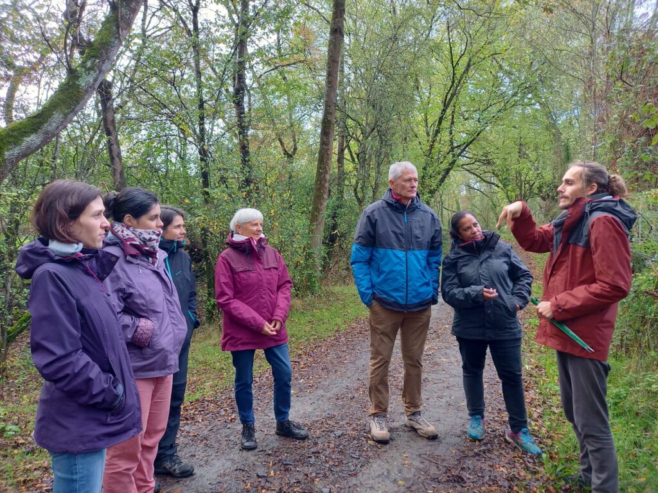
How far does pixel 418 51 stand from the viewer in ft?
43.2

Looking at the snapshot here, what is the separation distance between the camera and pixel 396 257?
3.76m

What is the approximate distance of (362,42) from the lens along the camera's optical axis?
1298 cm

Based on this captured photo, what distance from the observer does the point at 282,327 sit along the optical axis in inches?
156

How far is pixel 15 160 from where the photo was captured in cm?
383

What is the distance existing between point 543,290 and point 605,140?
506cm

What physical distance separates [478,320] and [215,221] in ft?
19.5

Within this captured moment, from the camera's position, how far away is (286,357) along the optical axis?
3920 millimetres

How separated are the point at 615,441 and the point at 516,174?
2280cm

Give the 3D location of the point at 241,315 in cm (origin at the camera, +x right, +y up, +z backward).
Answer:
(-81, -64, -367)

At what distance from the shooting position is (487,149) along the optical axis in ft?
61.4

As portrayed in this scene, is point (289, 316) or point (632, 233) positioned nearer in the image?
point (632, 233)

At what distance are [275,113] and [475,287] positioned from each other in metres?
7.21

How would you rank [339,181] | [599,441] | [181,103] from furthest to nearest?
[339,181]
[181,103]
[599,441]

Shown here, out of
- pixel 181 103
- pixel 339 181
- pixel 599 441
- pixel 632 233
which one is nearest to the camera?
pixel 599 441

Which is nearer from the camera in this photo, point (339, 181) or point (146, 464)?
point (146, 464)

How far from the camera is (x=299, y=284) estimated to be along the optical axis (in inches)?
409

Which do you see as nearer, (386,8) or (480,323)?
(480,323)

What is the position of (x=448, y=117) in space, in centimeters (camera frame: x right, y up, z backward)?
(496, 537, -1659)

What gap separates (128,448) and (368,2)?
48.1 ft

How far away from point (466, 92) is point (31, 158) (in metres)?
15.4

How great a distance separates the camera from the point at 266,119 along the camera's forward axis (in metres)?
9.06

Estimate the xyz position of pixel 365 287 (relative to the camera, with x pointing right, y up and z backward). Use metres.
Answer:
(0.35, -0.39, -3.78)
